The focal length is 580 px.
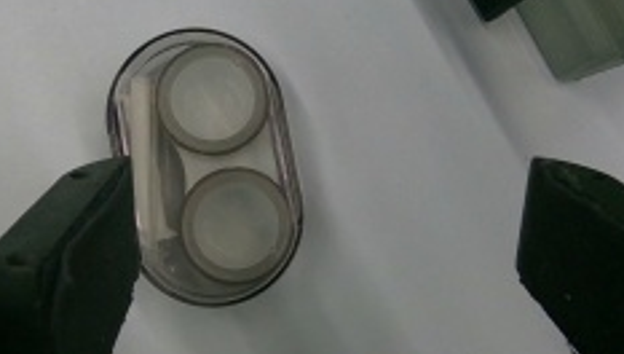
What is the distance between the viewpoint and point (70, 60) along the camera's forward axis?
0.476 ft

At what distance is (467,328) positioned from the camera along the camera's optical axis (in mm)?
154

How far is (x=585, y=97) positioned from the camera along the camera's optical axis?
163mm

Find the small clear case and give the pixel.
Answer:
(204, 167)

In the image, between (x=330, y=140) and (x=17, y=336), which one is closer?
(x=17, y=336)

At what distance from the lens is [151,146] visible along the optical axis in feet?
0.427

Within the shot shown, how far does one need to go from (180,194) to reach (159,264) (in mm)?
16

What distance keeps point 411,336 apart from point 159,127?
82 mm

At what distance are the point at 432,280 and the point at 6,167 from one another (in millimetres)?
112

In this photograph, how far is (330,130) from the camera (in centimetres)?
15.3

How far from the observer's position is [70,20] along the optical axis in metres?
0.146

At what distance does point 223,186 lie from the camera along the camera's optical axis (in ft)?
0.426

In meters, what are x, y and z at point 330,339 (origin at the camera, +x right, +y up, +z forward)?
(0.005, -0.041, 0.149)

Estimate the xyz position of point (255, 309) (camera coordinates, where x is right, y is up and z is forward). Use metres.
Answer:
(-0.014, -0.033, 0.147)

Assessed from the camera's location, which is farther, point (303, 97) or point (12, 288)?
point (303, 97)

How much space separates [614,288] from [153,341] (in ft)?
0.346

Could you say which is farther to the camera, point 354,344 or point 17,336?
point 354,344

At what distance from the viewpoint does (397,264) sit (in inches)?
6.02
